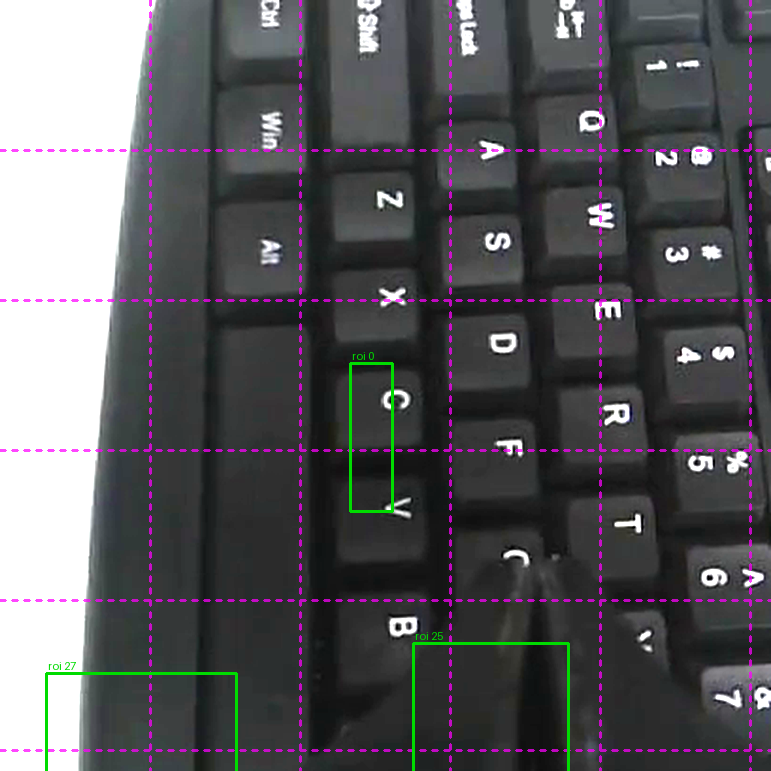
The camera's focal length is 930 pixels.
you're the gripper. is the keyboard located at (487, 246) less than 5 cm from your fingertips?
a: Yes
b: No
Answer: b
